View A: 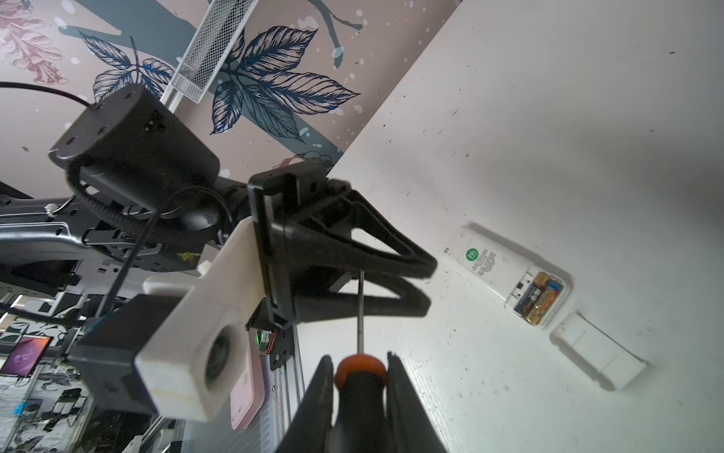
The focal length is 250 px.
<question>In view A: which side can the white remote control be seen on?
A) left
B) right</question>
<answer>B</answer>
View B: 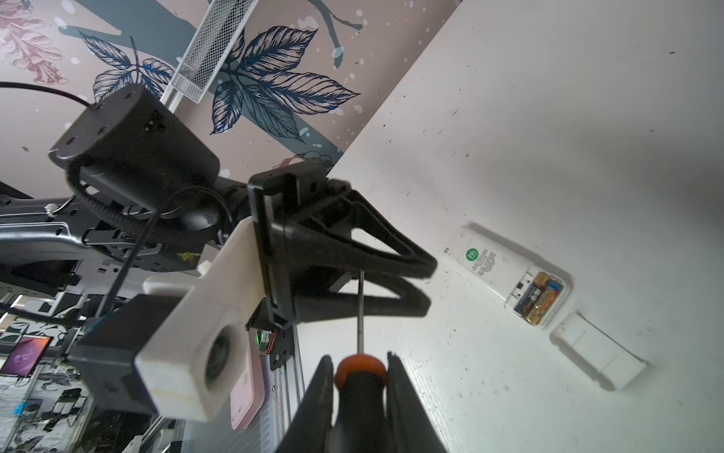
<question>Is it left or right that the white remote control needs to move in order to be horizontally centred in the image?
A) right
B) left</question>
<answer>B</answer>
